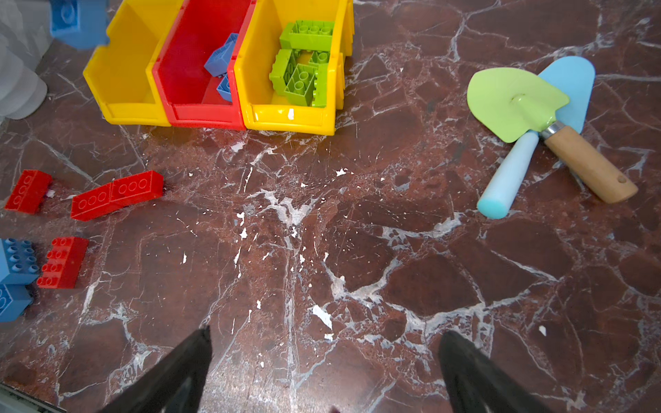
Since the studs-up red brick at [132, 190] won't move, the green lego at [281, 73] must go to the left in the image to meet it.
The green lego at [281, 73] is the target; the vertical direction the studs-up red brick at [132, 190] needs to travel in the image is up.
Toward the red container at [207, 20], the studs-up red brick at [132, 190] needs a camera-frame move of 0.088 metres right, 0.251 metres up and 0.037 metres forward.
